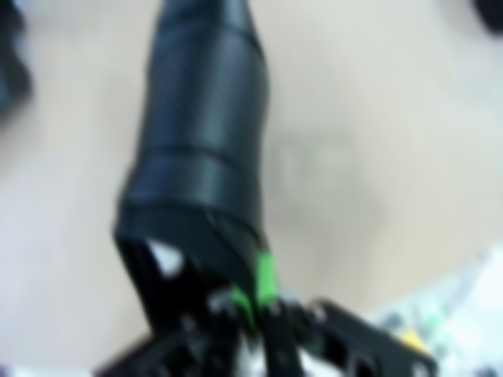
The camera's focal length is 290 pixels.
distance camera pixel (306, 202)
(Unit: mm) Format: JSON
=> {"estimate_mm": 295}
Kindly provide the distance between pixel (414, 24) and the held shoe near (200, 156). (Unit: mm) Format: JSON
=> {"estimate_mm": 325}
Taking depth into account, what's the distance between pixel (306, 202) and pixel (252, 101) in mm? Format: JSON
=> {"estimate_mm": 180}
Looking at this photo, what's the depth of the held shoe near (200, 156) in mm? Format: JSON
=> {"estimate_mm": 114}
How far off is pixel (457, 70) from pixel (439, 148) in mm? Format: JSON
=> {"estimate_mm": 109}
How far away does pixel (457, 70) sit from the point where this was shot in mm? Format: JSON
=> {"estimate_mm": 269}
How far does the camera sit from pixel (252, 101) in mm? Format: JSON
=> {"estimate_mm": 133}
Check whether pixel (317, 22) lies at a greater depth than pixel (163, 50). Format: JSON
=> {"estimate": true}
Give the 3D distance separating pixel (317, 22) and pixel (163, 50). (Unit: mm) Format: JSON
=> {"estimate_mm": 205}
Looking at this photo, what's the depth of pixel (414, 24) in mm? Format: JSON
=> {"estimate_mm": 265}
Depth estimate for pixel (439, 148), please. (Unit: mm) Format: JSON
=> {"estimate_mm": 282}
